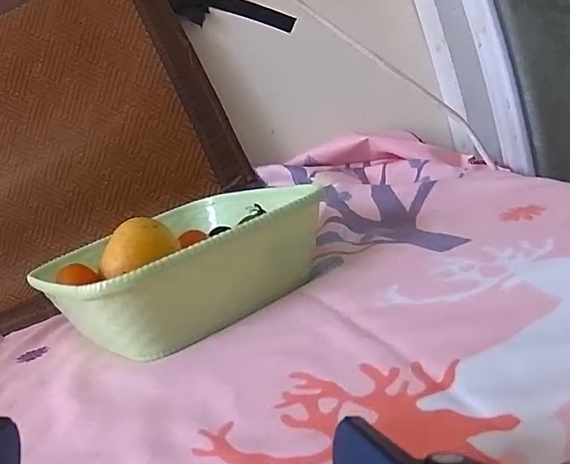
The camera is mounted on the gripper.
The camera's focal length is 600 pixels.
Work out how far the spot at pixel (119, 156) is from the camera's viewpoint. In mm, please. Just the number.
584
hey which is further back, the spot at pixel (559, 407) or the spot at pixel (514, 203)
spot at pixel (514, 203)
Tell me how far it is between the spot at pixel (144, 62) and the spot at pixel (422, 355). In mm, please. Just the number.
436
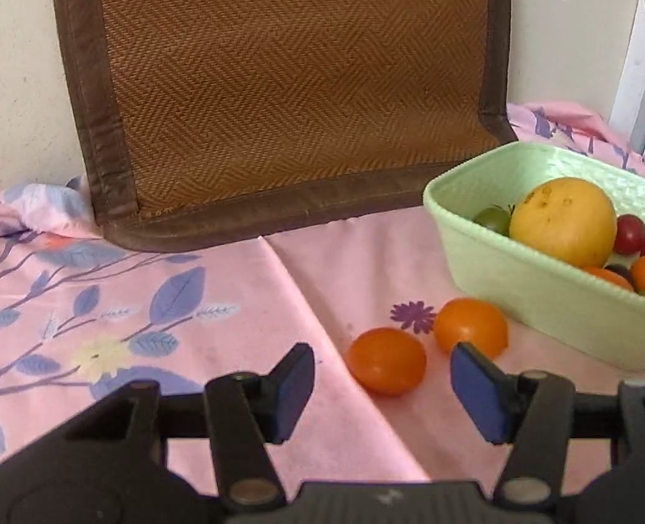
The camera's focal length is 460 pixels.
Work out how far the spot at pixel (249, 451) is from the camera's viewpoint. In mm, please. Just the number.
73
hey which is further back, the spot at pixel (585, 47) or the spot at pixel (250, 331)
spot at pixel (585, 47)
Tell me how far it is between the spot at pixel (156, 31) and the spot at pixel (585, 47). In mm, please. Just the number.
481
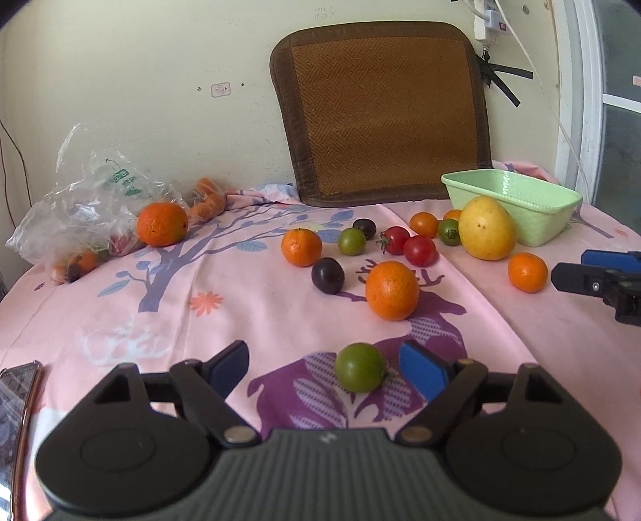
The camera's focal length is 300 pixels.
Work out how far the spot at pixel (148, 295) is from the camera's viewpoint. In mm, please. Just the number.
262
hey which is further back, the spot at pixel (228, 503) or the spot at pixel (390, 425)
spot at pixel (390, 425)
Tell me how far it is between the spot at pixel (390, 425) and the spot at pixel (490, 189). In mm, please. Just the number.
418
